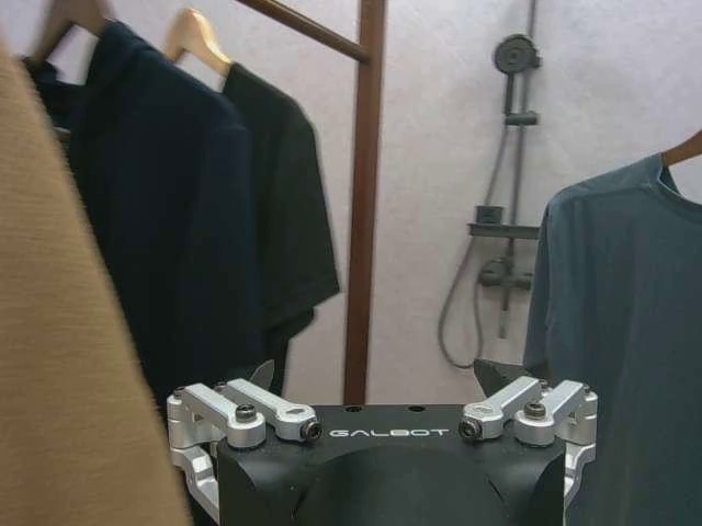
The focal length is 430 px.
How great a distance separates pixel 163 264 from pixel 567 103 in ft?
4.655

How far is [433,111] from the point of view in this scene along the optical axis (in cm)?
151.5

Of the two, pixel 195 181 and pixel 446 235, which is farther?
pixel 446 235

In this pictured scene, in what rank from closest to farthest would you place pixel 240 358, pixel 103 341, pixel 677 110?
pixel 103 341 → pixel 240 358 → pixel 677 110

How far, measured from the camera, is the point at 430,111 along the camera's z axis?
1518 millimetres

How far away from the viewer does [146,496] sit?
9.04 inches

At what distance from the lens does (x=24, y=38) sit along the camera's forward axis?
1.806m

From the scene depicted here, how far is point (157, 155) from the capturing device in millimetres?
358

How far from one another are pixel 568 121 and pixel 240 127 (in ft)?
4.415

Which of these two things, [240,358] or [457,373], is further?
[457,373]

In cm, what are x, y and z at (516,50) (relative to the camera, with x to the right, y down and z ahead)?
(46.6, -62.4, 122.8)

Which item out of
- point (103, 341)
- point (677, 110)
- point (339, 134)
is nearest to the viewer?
point (103, 341)

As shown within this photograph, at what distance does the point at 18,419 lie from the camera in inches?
7.78

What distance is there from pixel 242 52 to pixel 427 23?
29.75 inches

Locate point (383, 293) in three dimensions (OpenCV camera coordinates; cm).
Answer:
(11.3, 9.2, 161.9)

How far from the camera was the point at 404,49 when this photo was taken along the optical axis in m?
1.534

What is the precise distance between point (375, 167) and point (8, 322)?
0.646 m

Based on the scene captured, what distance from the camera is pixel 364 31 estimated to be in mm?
737

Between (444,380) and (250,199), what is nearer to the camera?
(250,199)

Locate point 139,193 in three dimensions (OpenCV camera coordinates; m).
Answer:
(-0.182, -0.064, 0.367)

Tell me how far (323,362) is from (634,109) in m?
1.350

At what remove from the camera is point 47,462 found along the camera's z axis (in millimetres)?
202

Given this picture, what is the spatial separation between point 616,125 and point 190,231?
1.434 meters
